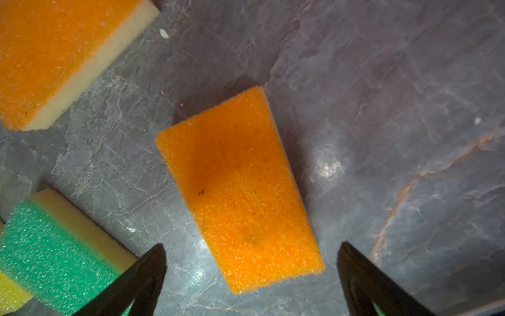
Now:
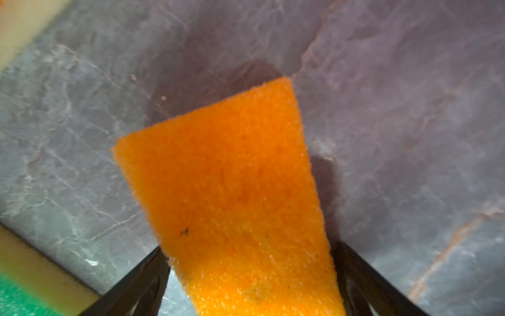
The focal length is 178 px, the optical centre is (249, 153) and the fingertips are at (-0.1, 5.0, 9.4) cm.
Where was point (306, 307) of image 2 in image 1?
[289, 246]
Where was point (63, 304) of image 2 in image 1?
[113, 259]
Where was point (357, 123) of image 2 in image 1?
[313, 112]
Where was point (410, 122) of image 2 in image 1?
[349, 109]
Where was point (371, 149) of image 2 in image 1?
[325, 130]
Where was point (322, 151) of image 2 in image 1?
[291, 134]
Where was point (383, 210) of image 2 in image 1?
[342, 176]
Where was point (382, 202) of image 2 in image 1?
[340, 169]
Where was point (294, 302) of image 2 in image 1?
[280, 243]
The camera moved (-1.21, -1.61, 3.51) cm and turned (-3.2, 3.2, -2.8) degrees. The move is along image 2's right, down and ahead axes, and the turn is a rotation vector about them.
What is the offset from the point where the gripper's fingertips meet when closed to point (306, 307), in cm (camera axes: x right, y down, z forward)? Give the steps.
Match in image 1: (289, 246)
Lens distortion: small
Corrected for the turn = (289, 246) rotated by (3.2, -3.2, 2.8) degrees = (274, 234)
Disparity in y = 234 - 307 = -73 px
Pixels from centre = 234 - 153 = 81 px
Depth = (focal length * move down - pixels from centre * move ahead) / disparity = (178 * (-1.61) - 81 * 3.51) / (-73) = (-286.58 - 284.31) / (-73) = -570.89 / (-73) = 7.8 cm
Right of the camera ≈ 2.5 cm
Down from the camera ≈ 6.4 cm
Offset = (right, down, depth) - fingertips = (2.5, 6.4, 7.8) - (-0.1, 5.0, 9.4) = (2.6, 1.4, -1.6) cm
Would closing now pinch that exact spot? maybe
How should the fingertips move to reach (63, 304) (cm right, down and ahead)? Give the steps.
Match in image 1: (113, 259)
Lens distortion: small
Corrected for the turn = (113, 259) rotated by (3.2, -3.2, 2.8) degrees = (96, 243)
Disparity in y = 243 - 304 = -61 px
Pixels from centre = 243 - 153 = 90 px
Depth = (focal length * move down - pixels from centre * move ahead) / disparity = (178 * (-1.61) - 90 * 3.51) / (-61) = (-286.58 - 315.9) / (-61) = -602.48 / (-61) = 9.9 cm
Right of the camera ≈ -10.4 cm
Down from the camera ≈ 7.9 cm
Offset = (right, down, depth) - fingertips = (-10.4, 7.9, 9.9) - (-0.1, 5.0, 9.4) = (-10.3, 2.9, 0.5) cm
Would closing now pinch that exact spot? no
